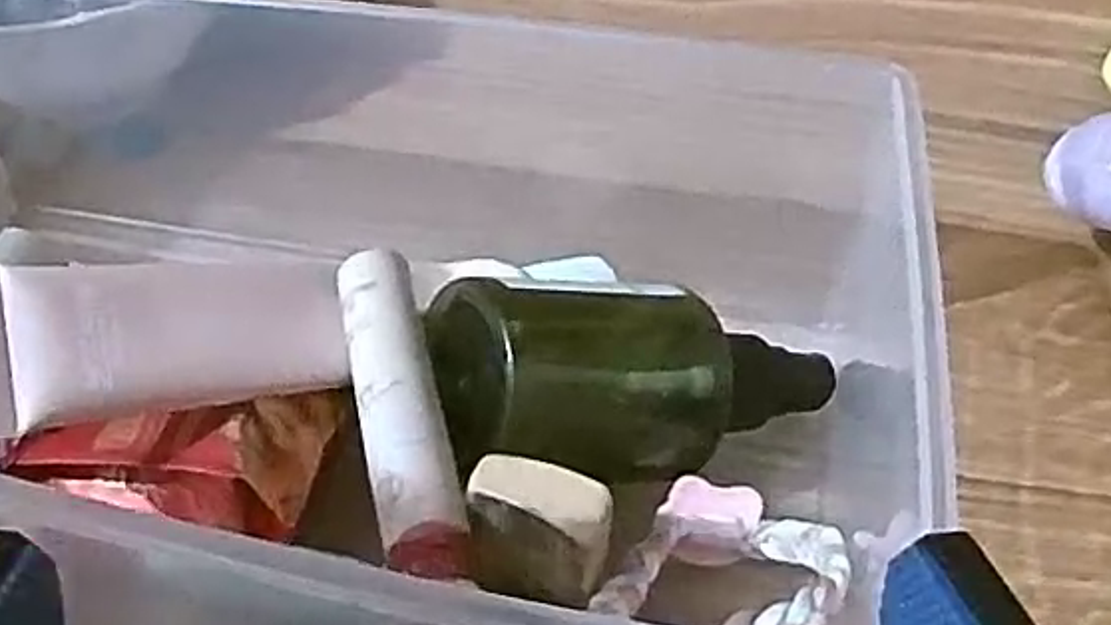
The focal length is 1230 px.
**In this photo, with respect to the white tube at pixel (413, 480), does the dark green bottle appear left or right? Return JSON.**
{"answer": "right"}

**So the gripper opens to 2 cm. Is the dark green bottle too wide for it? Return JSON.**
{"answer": true}

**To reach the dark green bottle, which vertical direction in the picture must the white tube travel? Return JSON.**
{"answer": "up"}

